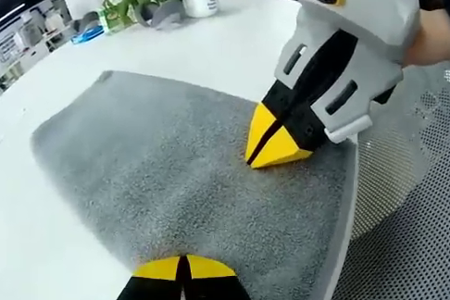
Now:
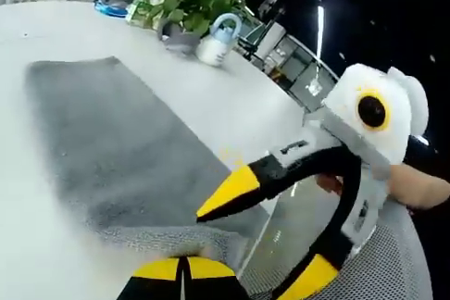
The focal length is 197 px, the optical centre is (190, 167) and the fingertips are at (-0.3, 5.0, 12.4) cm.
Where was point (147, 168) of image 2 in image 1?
[185, 164]
